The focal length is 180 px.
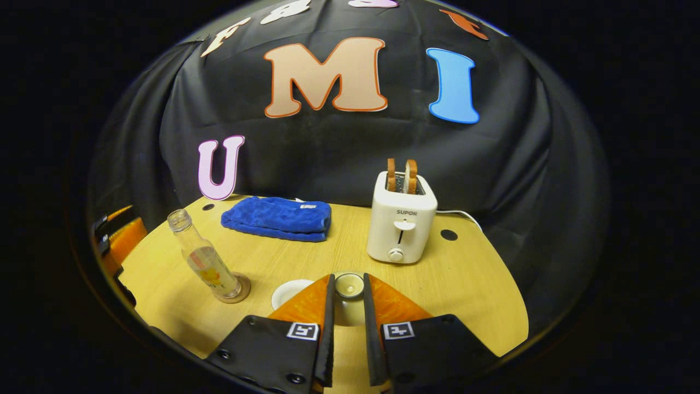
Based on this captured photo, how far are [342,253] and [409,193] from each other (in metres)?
0.21

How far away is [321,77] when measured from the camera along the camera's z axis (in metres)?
0.38

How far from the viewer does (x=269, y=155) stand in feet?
1.81

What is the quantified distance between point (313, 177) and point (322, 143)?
0.442 ft

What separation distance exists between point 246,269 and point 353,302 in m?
0.31

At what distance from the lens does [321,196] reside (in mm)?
607

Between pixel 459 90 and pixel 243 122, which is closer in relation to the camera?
pixel 459 90

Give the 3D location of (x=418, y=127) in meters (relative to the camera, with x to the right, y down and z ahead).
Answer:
(0.190, -0.239, 0.430)

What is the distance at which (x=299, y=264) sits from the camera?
34.5 centimetres

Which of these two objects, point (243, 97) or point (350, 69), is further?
point (243, 97)

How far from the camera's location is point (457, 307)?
22.4 centimetres

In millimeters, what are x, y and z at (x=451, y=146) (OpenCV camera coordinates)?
(292, -180, 426)

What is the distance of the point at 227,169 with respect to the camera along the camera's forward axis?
0.54m

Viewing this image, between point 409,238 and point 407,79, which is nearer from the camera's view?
point 409,238

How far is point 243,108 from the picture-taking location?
44.5 cm

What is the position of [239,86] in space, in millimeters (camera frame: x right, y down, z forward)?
(-396, -464, 393)

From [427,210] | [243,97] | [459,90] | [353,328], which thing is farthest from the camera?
[243,97]

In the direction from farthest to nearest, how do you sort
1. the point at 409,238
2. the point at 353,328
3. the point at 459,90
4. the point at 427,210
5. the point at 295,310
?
the point at 459,90, the point at 409,238, the point at 427,210, the point at 353,328, the point at 295,310

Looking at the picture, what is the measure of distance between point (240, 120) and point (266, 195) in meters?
0.35

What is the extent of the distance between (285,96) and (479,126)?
58.5 cm

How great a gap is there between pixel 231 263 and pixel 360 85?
61.5cm

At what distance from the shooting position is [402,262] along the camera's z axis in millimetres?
338

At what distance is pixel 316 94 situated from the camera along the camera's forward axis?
41.1cm
